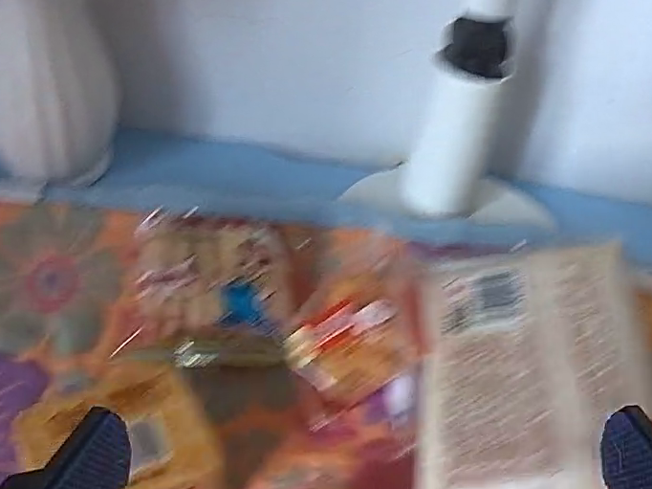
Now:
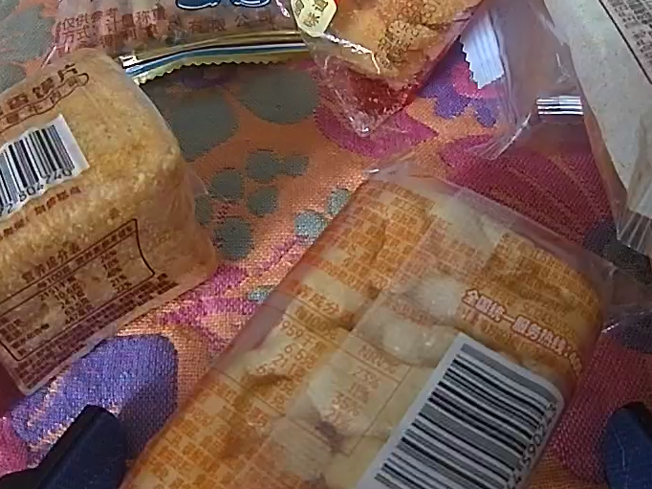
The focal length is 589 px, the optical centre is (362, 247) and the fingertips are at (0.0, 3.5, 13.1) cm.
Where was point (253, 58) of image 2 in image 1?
[262, 363]
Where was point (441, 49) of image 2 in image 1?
[372, 390]
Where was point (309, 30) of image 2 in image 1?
[295, 364]
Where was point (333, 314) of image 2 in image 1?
out of view
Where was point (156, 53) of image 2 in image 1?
[201, 349]
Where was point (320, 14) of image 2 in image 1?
[303, 357]
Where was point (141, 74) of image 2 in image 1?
[190, 360]
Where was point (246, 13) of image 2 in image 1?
[260, 336]
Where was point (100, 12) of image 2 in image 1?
[168, 317]
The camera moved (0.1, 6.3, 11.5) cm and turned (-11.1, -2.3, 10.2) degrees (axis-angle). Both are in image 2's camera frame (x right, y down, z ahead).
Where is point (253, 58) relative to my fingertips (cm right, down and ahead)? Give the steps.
Match in image 1: (262, 363)
Lens distortion: small
With the camera's turn undone = (262, 363) rotated by (11.1, 2.3, -10.2) degrees = (299, 261)
Shift in y = 261 - 58 = 203 px
Pixels from centre = 261 - 247 = 14 px
Depth = (focal length * move down - pixels from centre * move ahead) / shift = (589 * 6.3 - 14 * 11.5) / 203 = (3710.7 - 161) / 203 = 3549.7 / 203 = 17.5 cm
Right of the camera ≈ -3.4 cm
Down from the camera ≈ -5.9 cm
From the fingertips = (right, down, depth) - fingertips = (-3.4, -5.9, 17.5) - (0.0, 3.5, 13.1) = (-3.4, -9.4, 4.4) cm
Between the fingers? no
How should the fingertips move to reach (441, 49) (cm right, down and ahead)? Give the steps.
Match in image 1: (372, 390)
Lens distortion: small
With the camera's turn undone = (372, 390) rotated by (11.1, 2.3, -10.2) degrees = (410, 268)
Shift in y = 268 - 49 = 219 px
Pixels from centre = 268 - 247 = 21 px
Depth = (focal length * move down - pixels from centre * move ahead) / shift = (589 * 6.3 - 21 * 11.5) / 219 = (3710.7 - 241.5) / 219 = 3469.2 / 219 = 15.8 cm
Right of the camera ≈ 2.2 cm
Down from the camera ≈ -5.6 cm
From the fingertips = (right, down, depth) - fingertips = (2.2, -5.6, 15.8) - (0.0, 3.5, 13.1) = (2.2, -9.1, 2.7) cm
Between the fingers? no
